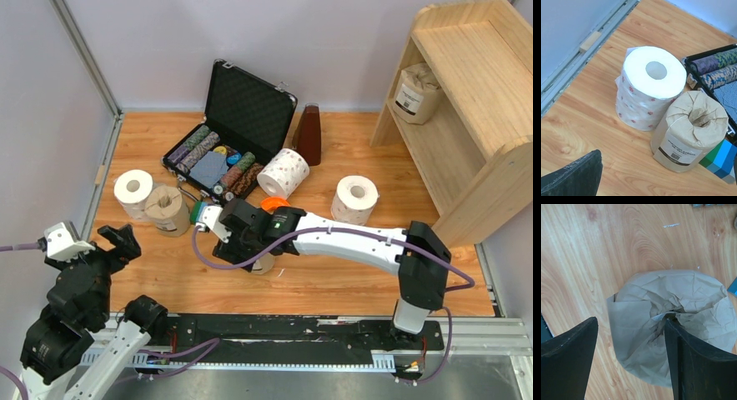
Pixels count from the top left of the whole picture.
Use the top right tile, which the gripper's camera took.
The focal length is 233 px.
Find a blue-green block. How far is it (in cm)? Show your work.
Pixel: (720, 159)
Edge pixels: (715, 174), (735, 146)
Size in pixels = √((735 - 715)² + (174 - 146)²) = 34 px
True size ≈ 6.9 cm
Depth = focal length · true size / size in pixels = 233 · 6.9 / 34 = 47.3 cm
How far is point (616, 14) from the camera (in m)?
0.64
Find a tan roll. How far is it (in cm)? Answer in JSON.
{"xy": [689, 130], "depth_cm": 34.8}
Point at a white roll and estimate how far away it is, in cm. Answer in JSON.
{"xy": [650, 87], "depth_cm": 36.6}
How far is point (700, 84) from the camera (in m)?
0.51
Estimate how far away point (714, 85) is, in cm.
52.7
